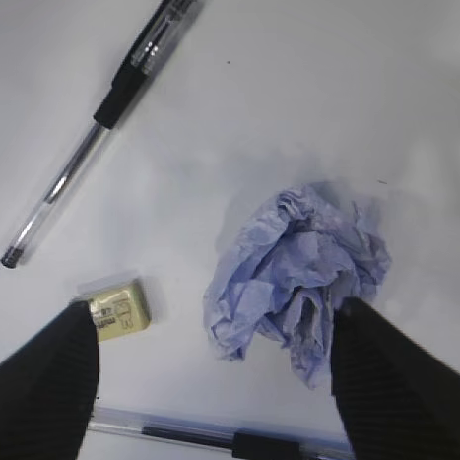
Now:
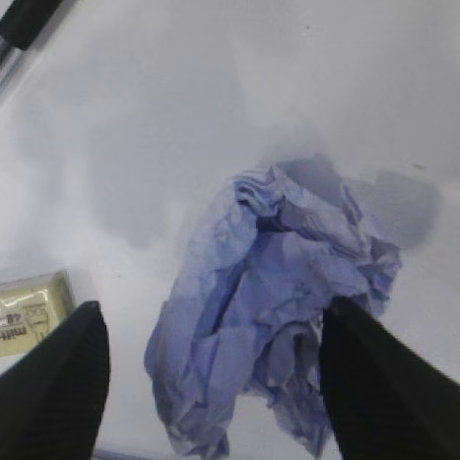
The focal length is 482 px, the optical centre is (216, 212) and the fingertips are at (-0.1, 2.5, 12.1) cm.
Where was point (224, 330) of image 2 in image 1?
[251, 280]
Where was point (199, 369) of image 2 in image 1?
[231, 299]
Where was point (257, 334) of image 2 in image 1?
[275, 290]
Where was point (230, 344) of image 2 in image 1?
[253, 289]
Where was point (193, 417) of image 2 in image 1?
[222, 327]
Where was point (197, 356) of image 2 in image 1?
[231, 291]
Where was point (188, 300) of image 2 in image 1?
[231, 256]
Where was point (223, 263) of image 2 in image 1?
[260, 242]
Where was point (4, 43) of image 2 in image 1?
[98, 126]
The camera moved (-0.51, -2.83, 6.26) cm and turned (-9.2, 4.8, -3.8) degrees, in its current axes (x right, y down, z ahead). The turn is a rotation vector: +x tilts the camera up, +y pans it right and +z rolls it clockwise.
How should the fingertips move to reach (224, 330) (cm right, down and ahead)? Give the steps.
Match in image 1: (251, 280)
Lens distortion: small
Corrected for the turn = (251, 280) rotated by (9.2, -4.8, 3.8) degrees = (208, 203)
Disparity in y = 203 - 330 = -127 px
Pixels from centre = 203 - 212 = -9 px
Depth = (focal length × move down - pixels from centre × move ahead) / disparity = (482 × (-2.83) - (-9) × 6.26) / (-127) = (-1364.06 - (-56.34)) / (-127) = -1307.72 / (-127) = 10.3 cm
Right of the camera = (x - centre x) × depth / focal length = (224 - 216) × 10.3 / 482 = 0.2 cm
Down from the camera = (y - centre y) × depth / focal length = (330 - 212) × 10.3 / 482 = 2.5 cm
Offset = (right, down, depth) - fingertips = (0.2, 2.5, 10.3) - (-0.1, 2.5, 12.1) = (0.3, 0.0, -1.8) cm
Is that point where the fingertips would close? yes
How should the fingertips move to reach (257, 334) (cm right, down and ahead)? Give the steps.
Match in image 1: (275, 290)
Lens distortion: small
Corrected for the turn = (275, 290) rotated by (9.2, -4.8, 3.8) degrees = (231, 214)
Disparity in y = 214 - 334 = -120 px
Pixels from centre = 214 - 212 = 2 px
Depth = (focal length × move down - pixels from centre × move ahead) / disparity = (482 × (-2.83) - 2 × 6.26) / (-120) = (-1364.06 - 12.52) / (-120) = -1376.58 / (-120) = 11.5 cm
Right of the camera = (x - centre x) × depth / focal length = (257 - 216) × 11.5 / 482 = 1.0 cm
Down from the camera = (y - centre y) × depth / focal length = (334 - 212) × 11.5 / 482 = 2.9 cm
Offset = (right, down, depth) - fingertips = (1.0, 2.9, 11.5) - (-0.1, 2.5, 12.1) = (1.1, 0.4, -0.6) cm
Is that point where the fingertips would close? yes
